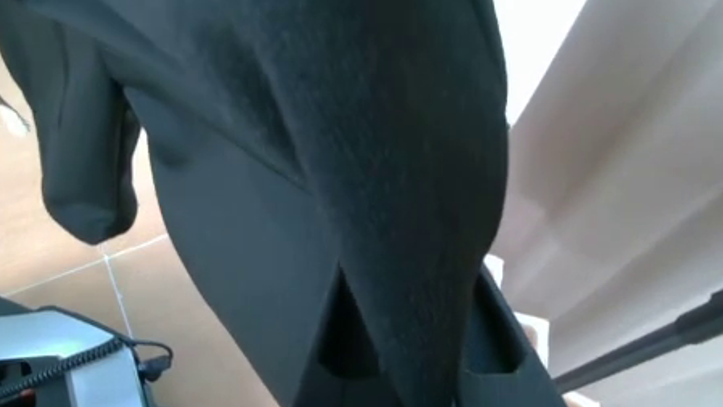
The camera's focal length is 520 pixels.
(1) Kindly provide the distance between the surface at (26, 303) and the surface at (194, 388).
(1) 23.1 centimetres
(2) 70.0 centimetres
(3) 40.2 centimetres
(4) 13.3 centimetres
Solution: (3)
(2) In the actual world, the surface at (585, 317) is how far from the surface at (516, 195)?
(1) 15.0 centimetres
(2) 49.7 centimetres
(3) 27.3 centimetres
Solution: (3)
(3) Can you tell how far the surface at (516, 195) is from the camera?
(1) 66.6 centimetres
(2) 104.2 centimetres
Solution: (2)
